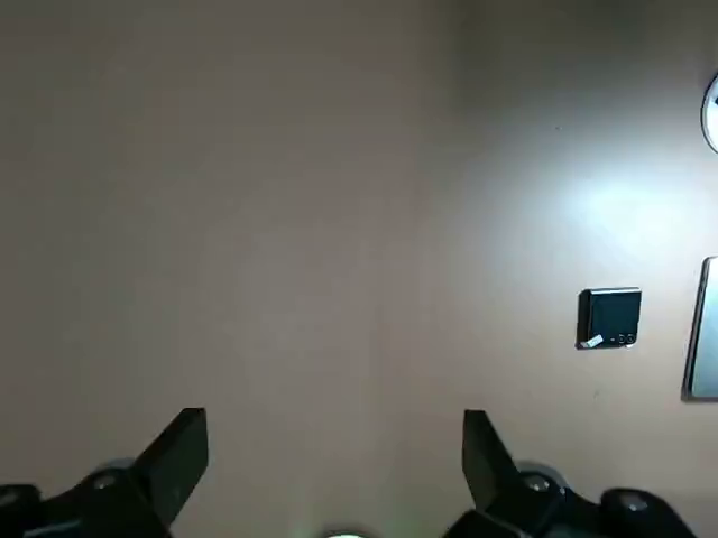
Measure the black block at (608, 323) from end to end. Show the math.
Real size ≈ 9.1 cm
Edges: (608, 288), (608, 348)
Apparent size = 348 − 288 = 60 px
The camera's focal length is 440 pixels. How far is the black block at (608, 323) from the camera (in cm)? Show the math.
Distance = focal length × real size ÷ apparent size = 440 × 9.1 ÷ 60 = 66.7 cm
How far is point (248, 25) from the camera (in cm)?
55.8
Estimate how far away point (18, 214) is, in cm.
61.0
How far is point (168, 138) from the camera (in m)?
0.59
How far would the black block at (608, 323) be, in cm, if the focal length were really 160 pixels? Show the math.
Distance = focal length × real size ÷ apparent size = 160 × 9.1 ÷ 60 = 24.3 cm
